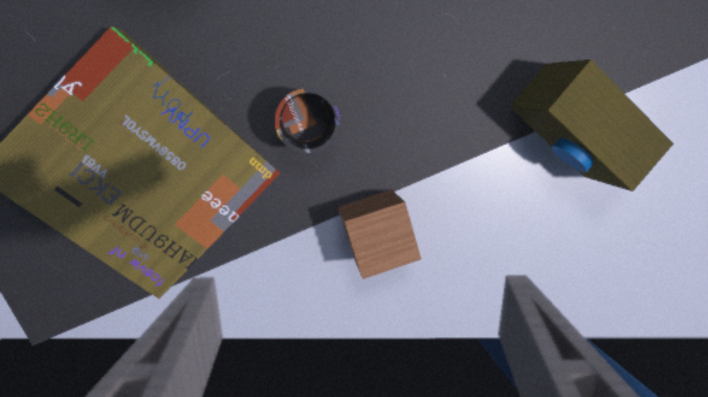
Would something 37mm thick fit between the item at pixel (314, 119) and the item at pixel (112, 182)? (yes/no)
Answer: no
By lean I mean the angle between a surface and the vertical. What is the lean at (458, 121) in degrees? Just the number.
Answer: 90
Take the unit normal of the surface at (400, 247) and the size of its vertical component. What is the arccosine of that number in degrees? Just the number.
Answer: 0
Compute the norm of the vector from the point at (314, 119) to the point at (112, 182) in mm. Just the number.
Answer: 130
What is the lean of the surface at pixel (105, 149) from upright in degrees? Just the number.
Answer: 81
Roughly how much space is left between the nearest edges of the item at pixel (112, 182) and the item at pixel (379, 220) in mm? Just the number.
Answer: 45
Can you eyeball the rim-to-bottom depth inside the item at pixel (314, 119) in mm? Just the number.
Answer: 29
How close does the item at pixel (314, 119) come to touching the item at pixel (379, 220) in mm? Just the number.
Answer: 45
